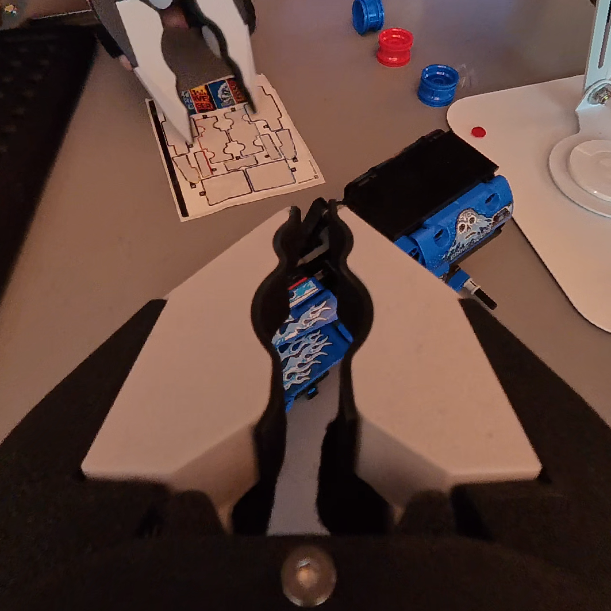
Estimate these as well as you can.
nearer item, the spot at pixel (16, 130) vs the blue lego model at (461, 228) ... The blue lego model at (461, 228)
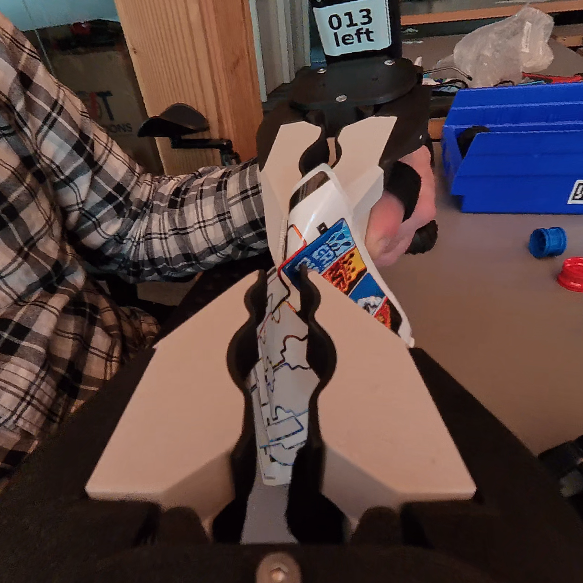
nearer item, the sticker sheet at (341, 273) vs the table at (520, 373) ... The sticker sheet
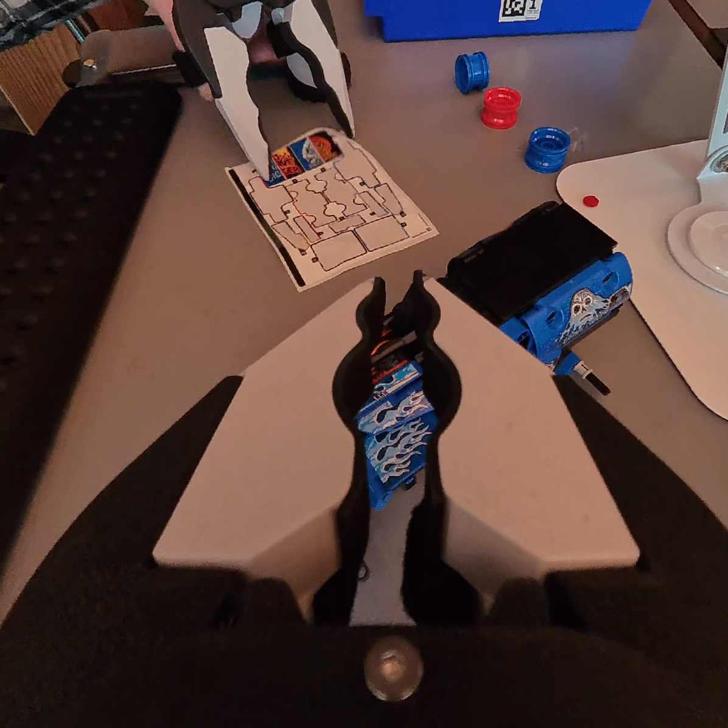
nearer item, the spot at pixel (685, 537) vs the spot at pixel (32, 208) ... The spot at pixel (685, 537)
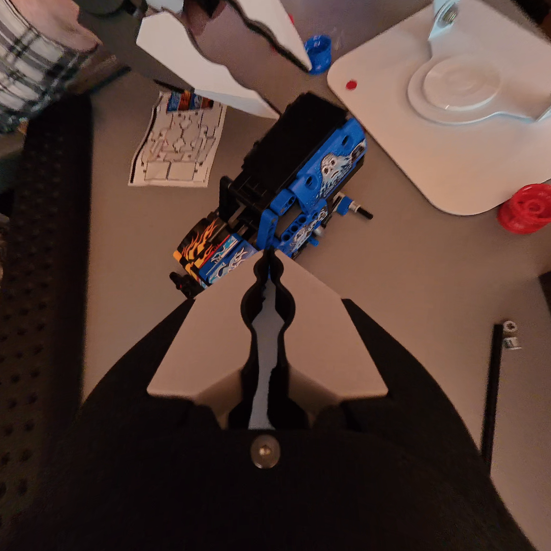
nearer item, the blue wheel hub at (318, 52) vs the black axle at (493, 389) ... The black axle
